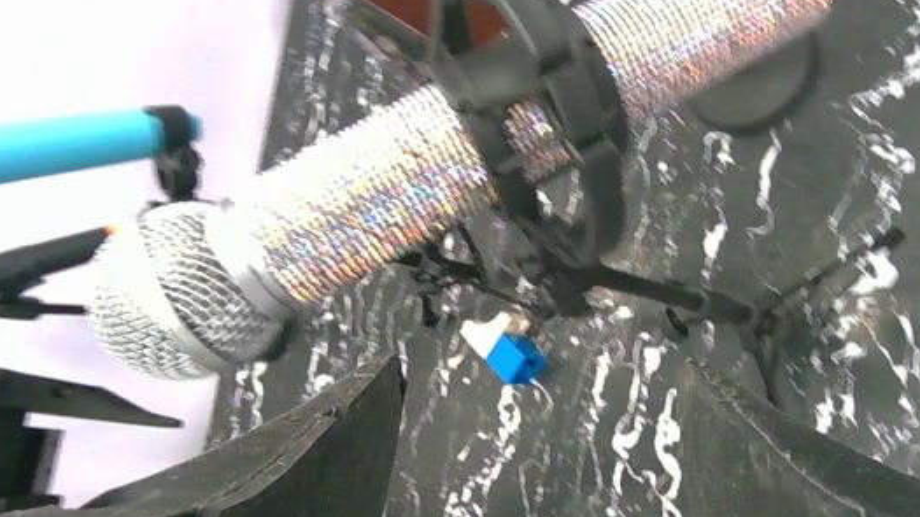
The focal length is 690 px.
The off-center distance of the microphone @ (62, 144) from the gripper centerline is 27.2 cm to the left.
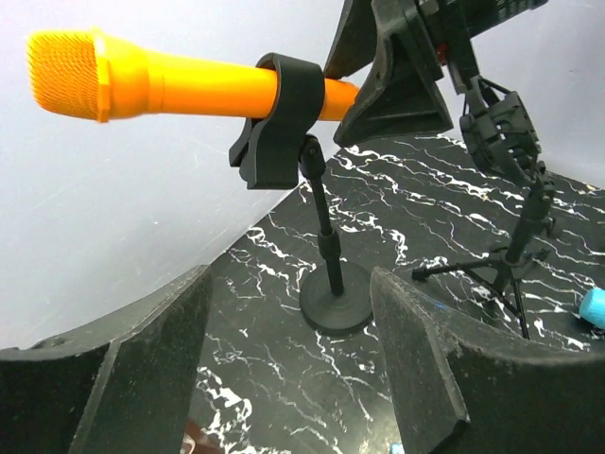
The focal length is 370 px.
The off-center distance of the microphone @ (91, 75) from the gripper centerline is 9.3 cm to the left.
